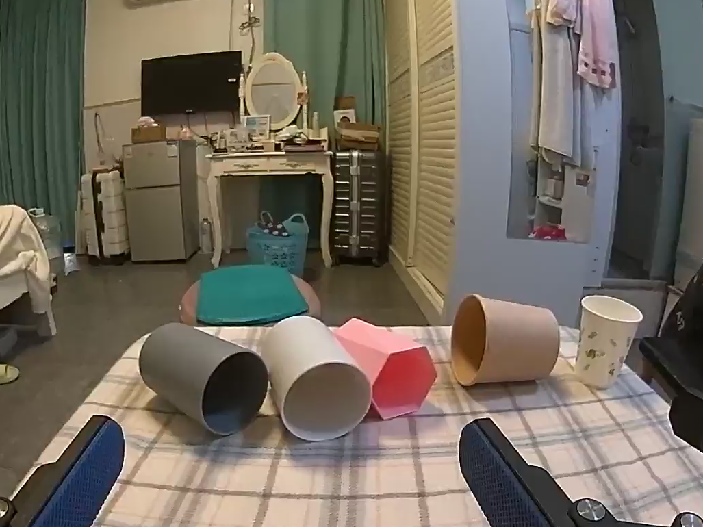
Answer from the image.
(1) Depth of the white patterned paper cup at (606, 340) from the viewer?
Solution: Estimated at 325 millimetres.
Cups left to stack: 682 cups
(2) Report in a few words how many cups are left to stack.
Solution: 682 cups
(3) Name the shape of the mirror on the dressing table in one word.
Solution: Oval
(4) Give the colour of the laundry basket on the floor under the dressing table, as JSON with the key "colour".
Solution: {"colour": "blue"}
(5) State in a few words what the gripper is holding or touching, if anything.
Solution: Nothing
